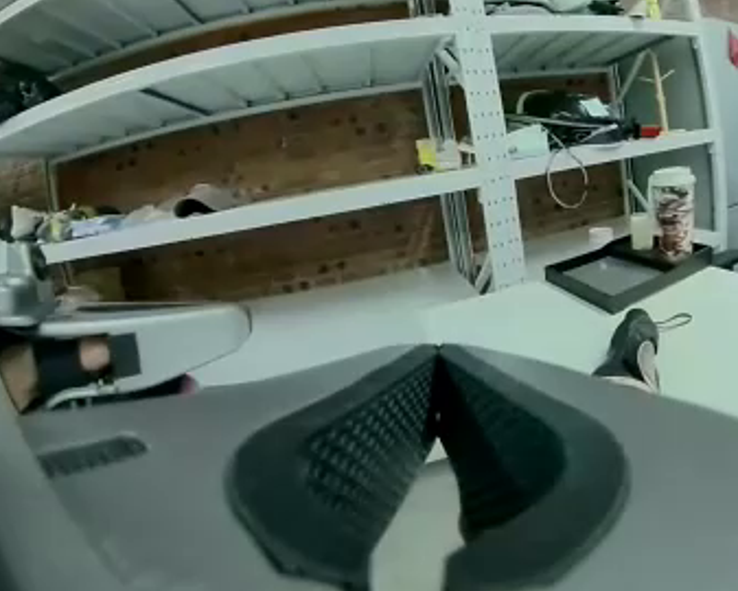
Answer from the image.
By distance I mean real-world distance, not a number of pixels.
Prompt: So how far is the spot at pixel x=673, y=29 from the spot at pixel x=454, y=123? Tell me briefly.
Response: Somewhere around 39.0 inches.

Prompt: Find the distance between the spot at pixel x=454, y=123 and the camera. Answer in a sentence.
Response: The depth is 51.4 inches.

Prompt: What's the depth to the spot at pixel x=167, y=112? Answer in a sentence.
Response: That's 43.1 inches.

Prompt: What's the distance to the spot at pixel x=660, y=373 from the camera position? Tell me briefly.
Response: Roughly 13.1 inches from the viewpoint.

Prompt: Depth order question: does the spot at pixel x=673, y=29 come after the spot at pixel x=323, y=233 going away from the camera? Yes or no?
Response: no

Prompt: Range to the spot at pixel x=493, y=272? Tell me briefly.
Response: Maybe 34.5 inches.

Prompt: Is the spot at pixel x=305, y=281 more than 130 inches from where the picture was taken? Yes or no?
Response: no

